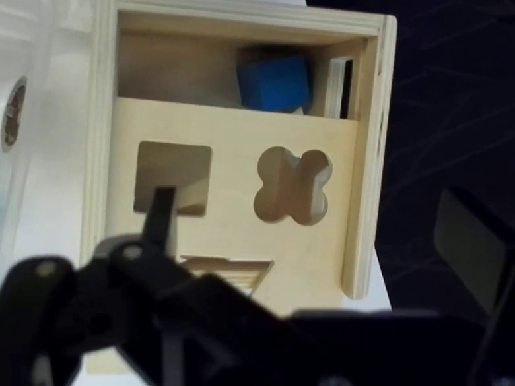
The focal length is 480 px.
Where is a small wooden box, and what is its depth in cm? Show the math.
Pixel: (174, 134)
Edge pixels: (88, 139), (381, 170)
Size in the image = sqrt((381 - 88)**2 + (170 - 139)**2) = 295 px
Real size ~ 13.8 cm
Distance from the camera = focal length * real size / size in the image = 480 * 13.8 / 295 = 22.5 cm
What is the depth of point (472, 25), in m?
1.199
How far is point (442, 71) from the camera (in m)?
1.203
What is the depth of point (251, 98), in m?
0.313
